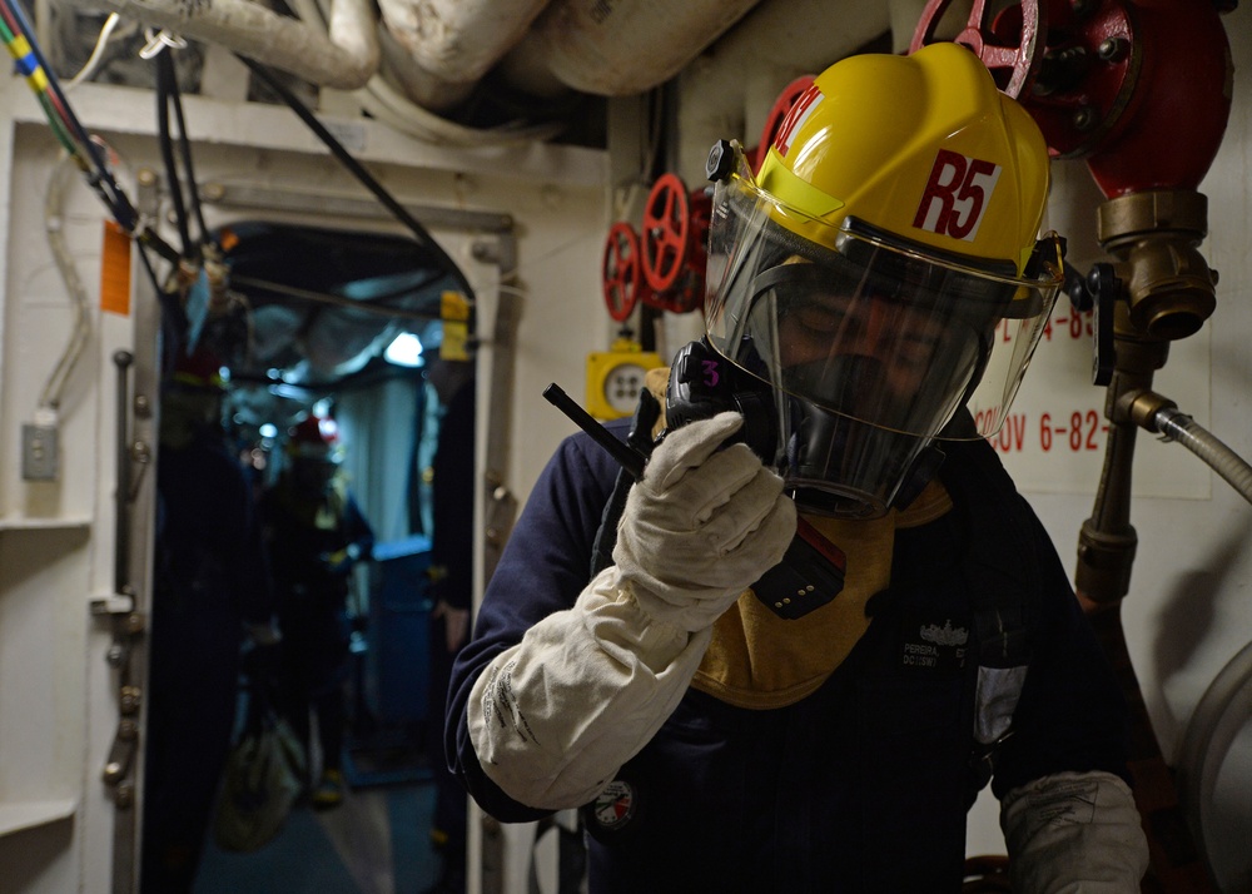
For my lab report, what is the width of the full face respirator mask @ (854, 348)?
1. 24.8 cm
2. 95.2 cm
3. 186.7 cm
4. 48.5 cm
1. 24.8 cm
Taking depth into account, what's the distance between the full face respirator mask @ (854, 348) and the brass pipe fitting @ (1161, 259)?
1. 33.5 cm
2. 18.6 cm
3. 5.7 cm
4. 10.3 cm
1. 33.5 cm
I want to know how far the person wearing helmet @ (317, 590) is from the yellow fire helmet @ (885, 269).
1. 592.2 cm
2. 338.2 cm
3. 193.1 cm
2. 338.2 cm
